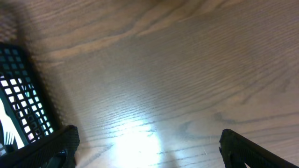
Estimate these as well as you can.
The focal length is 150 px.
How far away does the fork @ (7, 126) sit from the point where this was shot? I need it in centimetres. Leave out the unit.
28.6
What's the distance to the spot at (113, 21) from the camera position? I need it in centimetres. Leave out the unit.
26.2
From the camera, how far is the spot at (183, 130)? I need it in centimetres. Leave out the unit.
29.3
